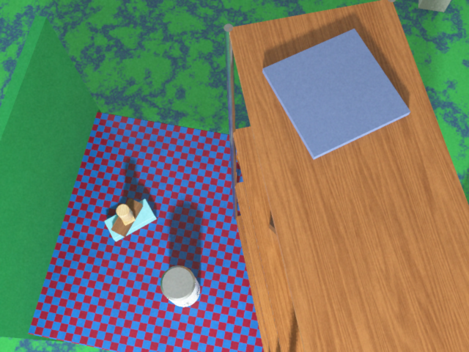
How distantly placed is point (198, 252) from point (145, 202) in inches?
6.25

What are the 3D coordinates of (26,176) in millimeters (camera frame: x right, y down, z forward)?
(-375, 1, 916)

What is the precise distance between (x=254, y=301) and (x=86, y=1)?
1907 mm

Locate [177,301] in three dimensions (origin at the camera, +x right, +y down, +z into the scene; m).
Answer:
(-0.105, 0.232, 0.945)

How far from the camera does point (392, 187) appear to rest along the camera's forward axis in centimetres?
41.8

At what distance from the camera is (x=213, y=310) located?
105.3 centimetres

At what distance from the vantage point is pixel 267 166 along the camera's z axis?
0.426 metres

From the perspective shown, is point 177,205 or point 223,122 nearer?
point 177,205

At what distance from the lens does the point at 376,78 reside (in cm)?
44.5

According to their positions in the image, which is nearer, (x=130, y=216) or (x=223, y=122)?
(x=130, y=216)

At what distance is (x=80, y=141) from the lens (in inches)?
44.75

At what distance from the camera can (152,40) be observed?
2350 millimetres

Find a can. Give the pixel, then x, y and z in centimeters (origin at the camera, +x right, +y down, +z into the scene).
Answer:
(180, 286), at (-10.0, 20.6, 95.0)

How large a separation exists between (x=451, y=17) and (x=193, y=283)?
2.022 meters

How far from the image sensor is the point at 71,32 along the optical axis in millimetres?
2370

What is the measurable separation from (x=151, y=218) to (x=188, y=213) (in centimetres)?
8.2

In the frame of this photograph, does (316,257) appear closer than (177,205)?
Yes

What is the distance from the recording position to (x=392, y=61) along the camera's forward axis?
45.8cm

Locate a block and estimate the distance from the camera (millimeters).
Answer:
[119, 222], 1076 millimeters
